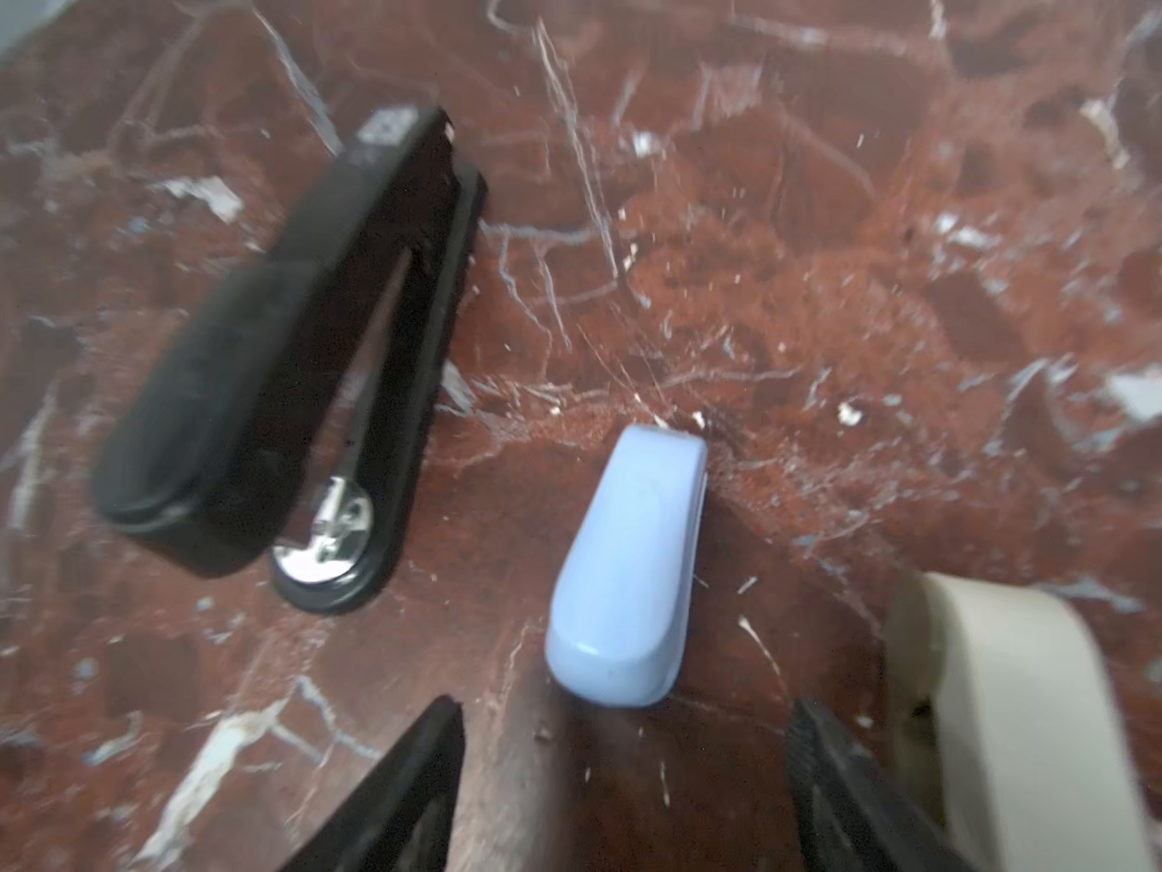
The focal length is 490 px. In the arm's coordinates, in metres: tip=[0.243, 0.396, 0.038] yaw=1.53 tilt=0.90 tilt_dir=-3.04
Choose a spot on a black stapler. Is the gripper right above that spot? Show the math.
Black stapler: at (242, 416)
Spot straight below the gripper: (635, 709)
Offset right in the image ≈ -0.069 m
Offset up in the image ≈ 0.052 m
Image right, in the arm's axes = (cos(yaw), sin(yaw)) = (cos(1.53), sin(1.53)) = (0.041, 0.999)
Image up, in the arm's axes = (-sin(yaw), cos(yaw)) = (-0.999, 0.041)
Move = offset right · image right + offset up · image up = -0.069 · (0.041, 0.999) + 0.052 · (-0.999, 0.041) = (-0.055, -0.067) m
New position = tip + move = (0.243, 0.396) + (-0.055, -0.067) = (0.188, 0.329) m
Distance to move = √((-0.055)² + (-0.067)²) = 0.087 m
Lined up (within 0.02 m)? 0.087 ≥ 0.02, so no
